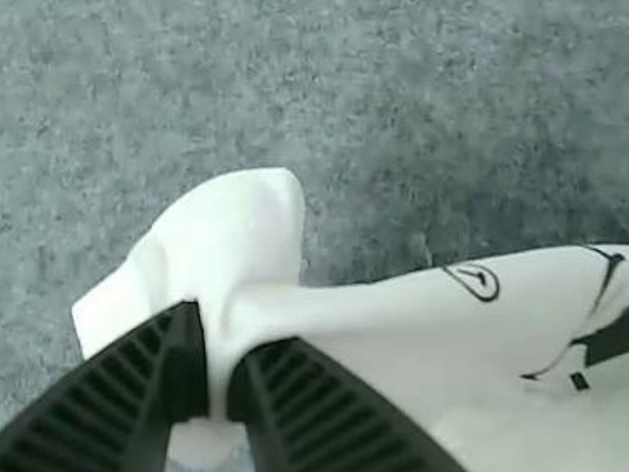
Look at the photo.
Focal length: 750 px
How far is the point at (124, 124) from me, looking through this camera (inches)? 12.4 in
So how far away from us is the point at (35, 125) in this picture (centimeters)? 32.0 cm
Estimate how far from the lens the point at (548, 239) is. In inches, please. 11.1 in
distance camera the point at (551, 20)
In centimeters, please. 30.4 cm
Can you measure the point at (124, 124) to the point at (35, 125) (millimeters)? 41 mm
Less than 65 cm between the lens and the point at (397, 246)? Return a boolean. True
